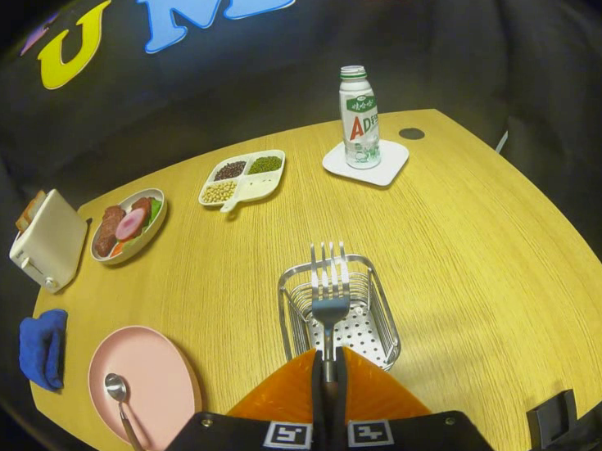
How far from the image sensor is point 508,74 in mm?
421

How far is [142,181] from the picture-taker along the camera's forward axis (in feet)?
2.15

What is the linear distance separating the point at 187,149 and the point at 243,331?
0.57 metres

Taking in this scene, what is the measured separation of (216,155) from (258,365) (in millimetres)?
581

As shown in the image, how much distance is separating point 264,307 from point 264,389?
202mm

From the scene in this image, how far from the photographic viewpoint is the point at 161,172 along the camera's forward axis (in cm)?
66.0

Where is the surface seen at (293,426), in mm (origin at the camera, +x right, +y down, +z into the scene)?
(-5, 69, 59)

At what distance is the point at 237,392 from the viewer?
0.21 m

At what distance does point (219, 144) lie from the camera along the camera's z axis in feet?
2.12

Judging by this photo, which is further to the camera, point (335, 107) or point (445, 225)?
point (335, 107)

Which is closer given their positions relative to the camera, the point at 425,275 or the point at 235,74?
the point at 425,275

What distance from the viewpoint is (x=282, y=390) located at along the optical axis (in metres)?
0.09

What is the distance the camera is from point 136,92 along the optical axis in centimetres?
48.2

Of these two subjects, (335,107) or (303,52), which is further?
(335,107)

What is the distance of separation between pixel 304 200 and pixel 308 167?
10.9 centimetres

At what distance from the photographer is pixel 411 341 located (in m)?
0.22

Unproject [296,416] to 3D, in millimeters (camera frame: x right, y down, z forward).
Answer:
(-4, 75, 71)
